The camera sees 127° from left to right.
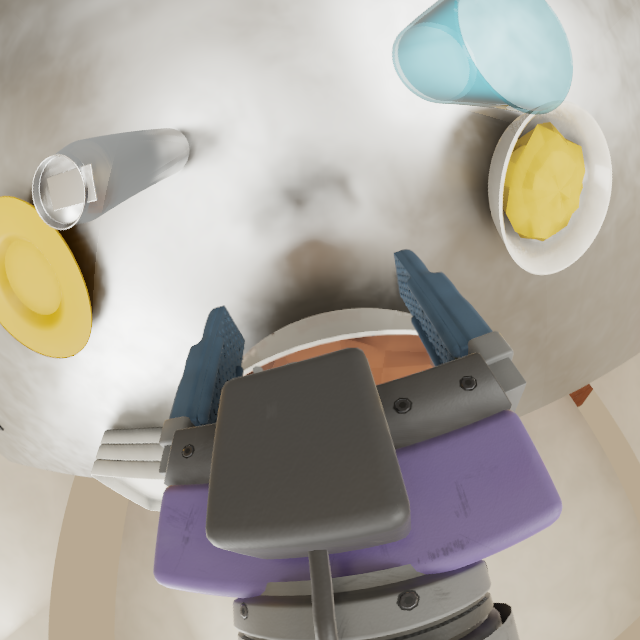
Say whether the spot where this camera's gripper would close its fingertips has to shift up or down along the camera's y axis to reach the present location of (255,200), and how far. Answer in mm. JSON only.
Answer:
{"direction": "up", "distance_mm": 79}

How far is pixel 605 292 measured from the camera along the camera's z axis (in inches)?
12.13

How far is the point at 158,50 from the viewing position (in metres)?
0.117

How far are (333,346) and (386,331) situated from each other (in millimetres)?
59

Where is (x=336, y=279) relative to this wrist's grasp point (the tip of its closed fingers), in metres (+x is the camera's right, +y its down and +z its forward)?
(0.018, -0.024, 0.097)

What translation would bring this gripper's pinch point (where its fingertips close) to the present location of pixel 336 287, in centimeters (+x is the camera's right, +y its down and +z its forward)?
(1.8, -1.8, 10.2)

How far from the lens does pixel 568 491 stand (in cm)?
138.9

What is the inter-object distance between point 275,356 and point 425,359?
13.6cm

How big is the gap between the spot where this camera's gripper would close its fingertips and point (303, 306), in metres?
0.112

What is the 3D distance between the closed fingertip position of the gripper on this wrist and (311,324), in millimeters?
53

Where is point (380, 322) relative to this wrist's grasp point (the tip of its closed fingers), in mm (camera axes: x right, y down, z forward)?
(44, 13, 33)

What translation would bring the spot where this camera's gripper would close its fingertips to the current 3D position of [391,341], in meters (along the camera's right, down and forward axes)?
(0.063, 0.030, 0.079)

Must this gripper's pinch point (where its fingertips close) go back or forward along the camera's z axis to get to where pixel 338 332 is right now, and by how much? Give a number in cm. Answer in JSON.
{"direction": "forward", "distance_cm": 2.3}

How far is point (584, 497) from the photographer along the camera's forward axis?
1.284 metres

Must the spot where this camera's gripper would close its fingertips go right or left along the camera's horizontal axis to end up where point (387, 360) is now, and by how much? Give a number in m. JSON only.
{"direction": "right", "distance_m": 0.061}

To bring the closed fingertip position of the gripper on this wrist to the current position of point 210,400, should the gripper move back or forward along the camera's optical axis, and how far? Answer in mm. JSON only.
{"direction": "back", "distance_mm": 54}

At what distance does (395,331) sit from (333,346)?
0.062 m

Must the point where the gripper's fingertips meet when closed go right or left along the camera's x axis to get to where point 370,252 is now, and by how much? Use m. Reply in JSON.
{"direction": "right", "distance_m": 0.047}

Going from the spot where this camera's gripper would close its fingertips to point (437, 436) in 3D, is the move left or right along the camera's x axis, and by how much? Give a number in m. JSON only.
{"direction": "right", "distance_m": 0.030}

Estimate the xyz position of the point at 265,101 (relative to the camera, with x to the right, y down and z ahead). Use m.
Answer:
(-0.038, -0.151, 0.158)
